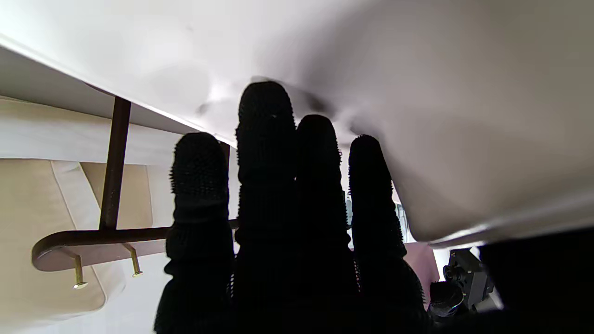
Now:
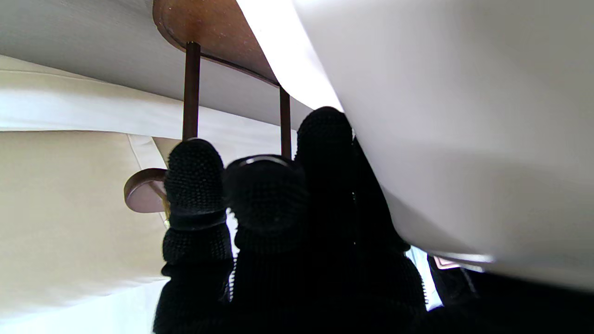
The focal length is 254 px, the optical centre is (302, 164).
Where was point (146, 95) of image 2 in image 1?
[76, 117]
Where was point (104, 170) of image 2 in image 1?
[20, 201]
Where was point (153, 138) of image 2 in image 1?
[80, 163]
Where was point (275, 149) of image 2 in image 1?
hidden
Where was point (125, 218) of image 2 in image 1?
hidden
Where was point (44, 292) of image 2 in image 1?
out of view
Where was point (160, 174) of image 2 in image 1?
[74, 238]
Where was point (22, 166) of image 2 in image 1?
out of view
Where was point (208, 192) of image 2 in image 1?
on the gripper
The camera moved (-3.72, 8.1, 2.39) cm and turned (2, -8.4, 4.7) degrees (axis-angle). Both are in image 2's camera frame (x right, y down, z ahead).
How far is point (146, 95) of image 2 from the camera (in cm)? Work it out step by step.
Match in image 1: (76, 117)
Lens distortion: small
Without the rotation = (76, 117) rotated by (-2, 8.4, -4.7) degrees = (134, 146)
Disparity in y = 146 − 95 = 51 px
Pixels from centre = 146 − 164 = -18 px
Depth = (focal length × move down − pixels from centre × move ahead) ÷ disparity = (254 × 8.1 − (-18) × 2.39) ÷ 51 = (2057.4 − (-43.02)) ÷ 51 = 2100.42 ÷ 51 = 41.2 cm
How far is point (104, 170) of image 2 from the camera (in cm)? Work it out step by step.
Match in image 1: (20, 201)
Lens distortion: too large to triangulate
Estimated depth ≈ 34.7 cm
